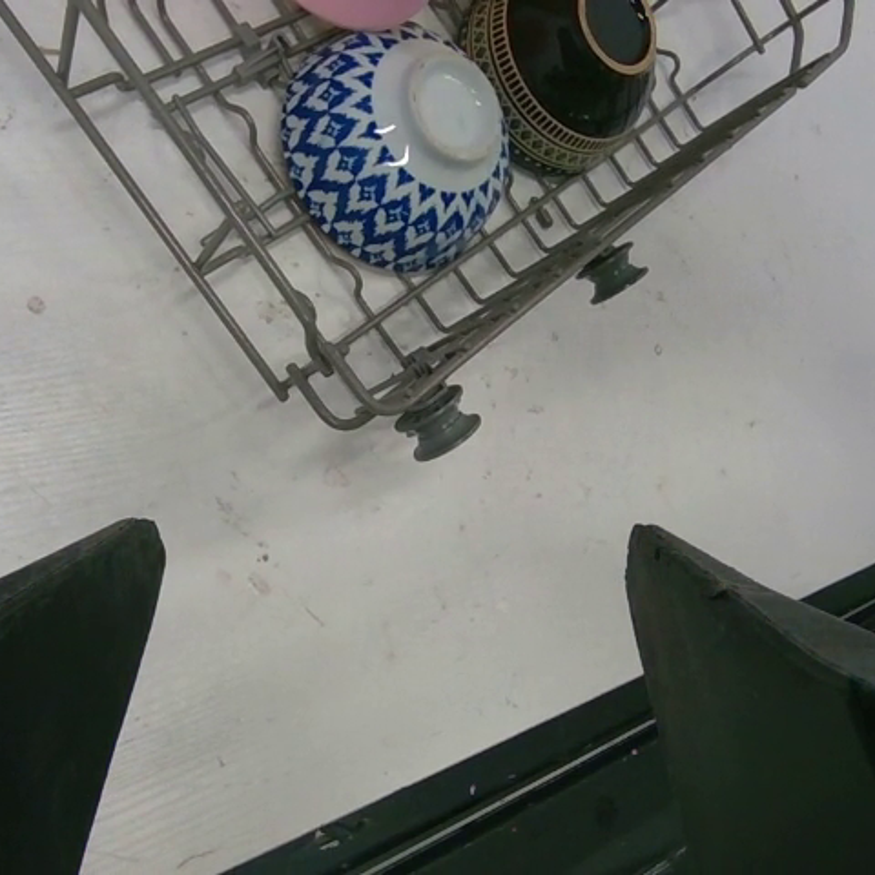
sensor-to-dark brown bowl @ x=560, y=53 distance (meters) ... 0.385
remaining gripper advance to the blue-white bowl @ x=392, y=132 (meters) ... 0.234
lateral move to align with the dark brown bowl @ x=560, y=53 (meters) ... 0.071 right
